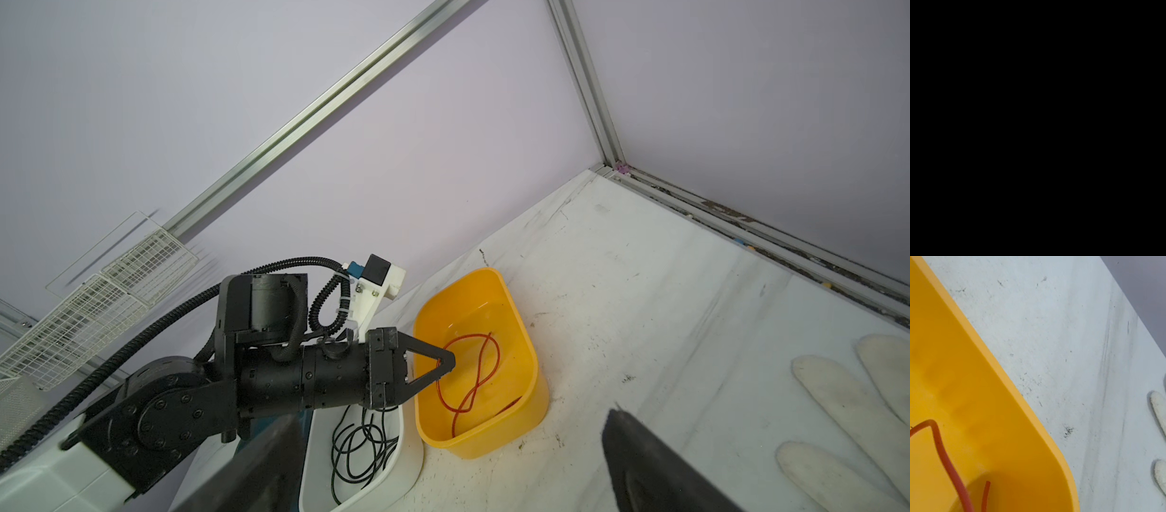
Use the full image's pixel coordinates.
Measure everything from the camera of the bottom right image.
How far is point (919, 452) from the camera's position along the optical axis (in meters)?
0.18

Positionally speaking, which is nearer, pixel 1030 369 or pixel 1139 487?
pixel 1030 369

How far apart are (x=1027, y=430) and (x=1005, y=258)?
0.18 m

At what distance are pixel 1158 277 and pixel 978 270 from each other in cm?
27.4

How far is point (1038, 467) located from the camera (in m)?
0.18

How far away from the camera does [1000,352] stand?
9.75 inches

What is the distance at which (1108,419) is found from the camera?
0.31m

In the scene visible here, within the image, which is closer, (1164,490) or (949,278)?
(949,278)

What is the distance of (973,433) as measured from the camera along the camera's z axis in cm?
19.5

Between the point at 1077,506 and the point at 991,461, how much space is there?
6.6 cm

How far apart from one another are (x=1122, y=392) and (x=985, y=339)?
167 mm

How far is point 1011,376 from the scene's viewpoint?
0.25m

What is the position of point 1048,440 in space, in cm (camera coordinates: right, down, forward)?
(0.5, 3.0, 16.6)

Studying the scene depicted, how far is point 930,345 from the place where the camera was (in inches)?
6.73

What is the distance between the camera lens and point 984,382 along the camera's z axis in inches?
6.47

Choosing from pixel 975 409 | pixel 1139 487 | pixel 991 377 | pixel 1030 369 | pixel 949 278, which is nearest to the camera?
pixel 991 377

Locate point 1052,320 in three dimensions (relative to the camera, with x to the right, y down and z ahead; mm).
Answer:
(11, -55, 299)
